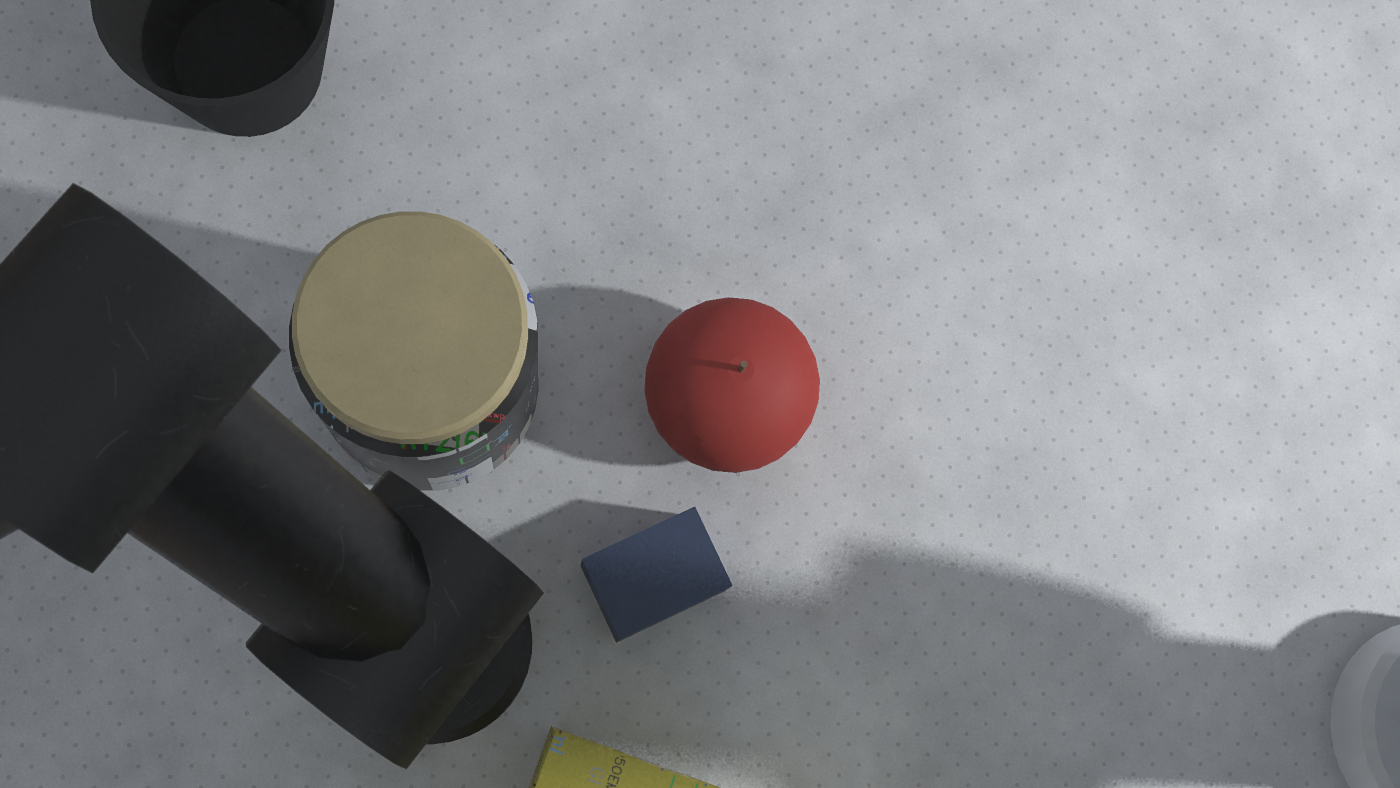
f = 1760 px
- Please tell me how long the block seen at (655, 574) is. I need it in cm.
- 5.0 centimetres end to end.
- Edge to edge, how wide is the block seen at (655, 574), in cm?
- 3.5 centimetres, roughly.
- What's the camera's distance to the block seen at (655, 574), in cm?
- About 68.3 centimetres.
